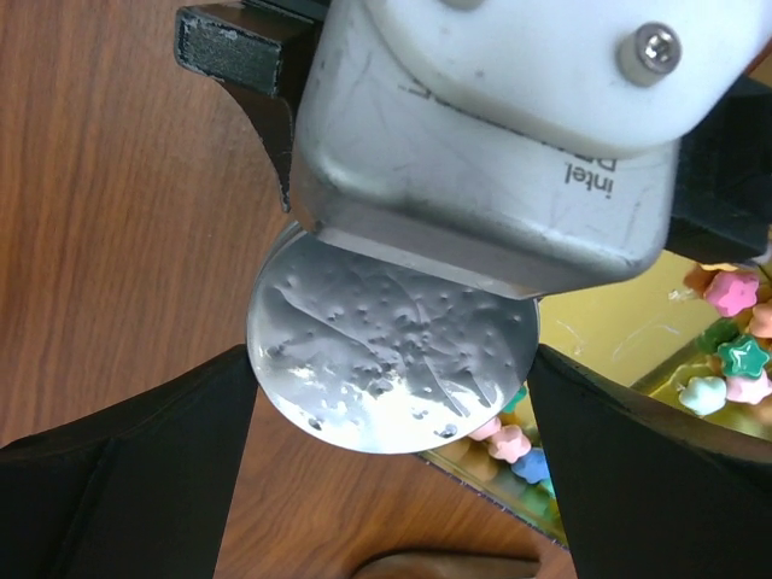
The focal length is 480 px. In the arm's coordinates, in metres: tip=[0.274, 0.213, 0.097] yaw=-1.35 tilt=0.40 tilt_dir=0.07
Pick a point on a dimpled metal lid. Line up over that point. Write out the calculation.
Dimpled metal lid: at (387, 358)
Where the gripper would land: (391, 353)
Offset right in the image: about -0.002 m
Offset up in the image: about 0.006 m
Image right, in the arm's axes = (cos(yaw), sin(yaw)) = (cos(-1.35), sin(-1.35)) = (0.219, -0.976)
Image up, in the arm's axes = (-sin(yaw), cos(yaw)) = (0.976, 0.219)
Move = offset right * image right + offset up * image up = -0.002 * (0.219, -0.976) + 0.006 * (0.976, 0.219) = (0.005, 0.003) m
Goal = tip + move = (0.274, 0.213) + (0.005, 0.003) = (0.279, 0.216) m
Distance to move = sqrt(0.005^2 + 0.003^2) = 0.006 m
Lined up already (within 0.02 m)? 0.006 < 0.02, so yes
